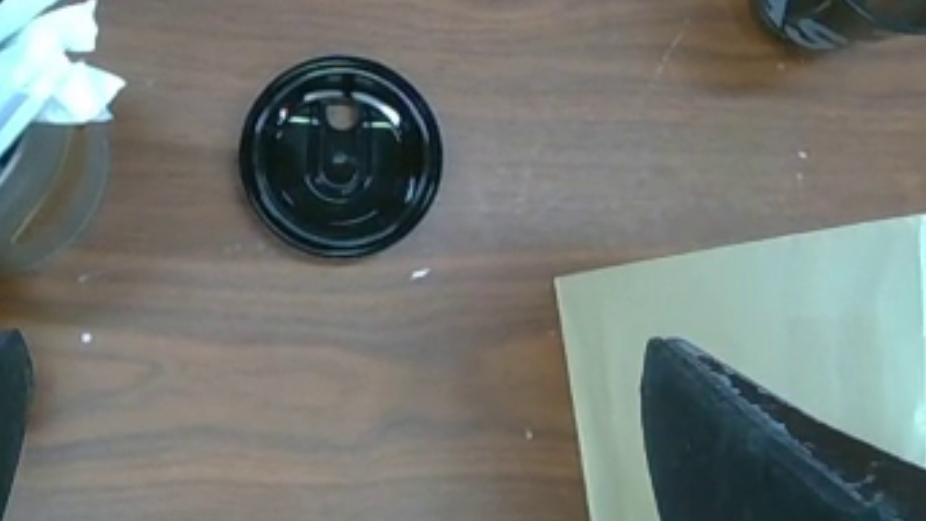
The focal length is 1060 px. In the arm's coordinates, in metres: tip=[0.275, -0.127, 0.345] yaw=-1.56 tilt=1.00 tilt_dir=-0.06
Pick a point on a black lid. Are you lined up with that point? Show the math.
Black lid: pixel (338, 145)
Going straight down, the gripper lands at: (282, 357)
Error right in the image: about 0.023 m
Error up in the image: about 0.095 m
Image right, in the arm's axes = (cos(yaw), sin(yaw)) = (cos(-1.56), sin(-1.56)) = (0.011, -1.000)
Image up, in the arm's axes = (-sin(yaw), cos(yaw)) = (1.000, 0.011)
Move = error right * image right + error up * image up = 0.023 * (0.011, -1.000) + 0.095 * (1.000, 0.011) = (0.095, -0.022) m
Target = tip + move = (0.275, -0.127) + (0.095, -0.022) = (0.370, -0.149) m
Length of the move = sqrt(0.095^2 + (-0.022)^2) = 0.098 m
Lined up (within 0.02 m)? 0.098 >= 0.02, so no
